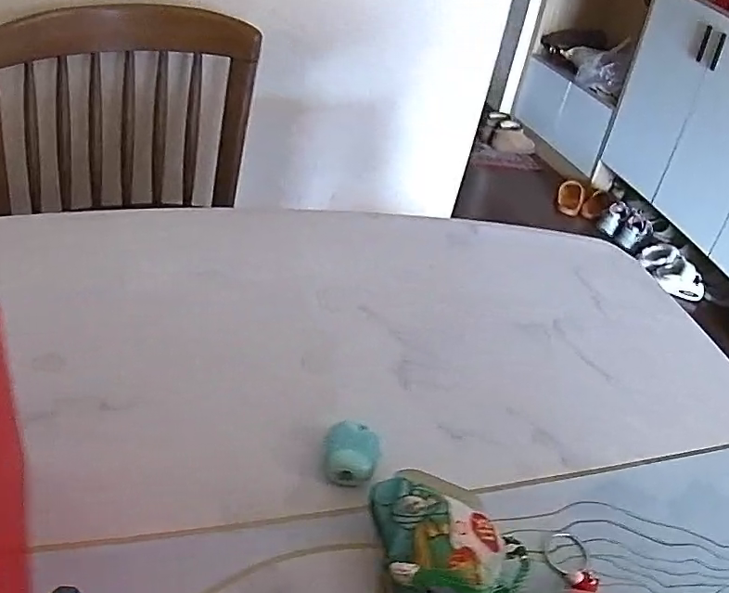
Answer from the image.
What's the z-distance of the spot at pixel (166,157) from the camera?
116.0cm.
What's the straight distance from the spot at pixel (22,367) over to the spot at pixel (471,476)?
27.6cm.
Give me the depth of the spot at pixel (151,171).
116.2cm.
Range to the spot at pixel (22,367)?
37.9cm.
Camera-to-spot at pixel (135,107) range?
109.5cm.
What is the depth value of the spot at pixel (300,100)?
127.5cm.
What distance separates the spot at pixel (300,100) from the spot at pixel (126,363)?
96.5cm.
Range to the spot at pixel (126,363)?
40.2cm.
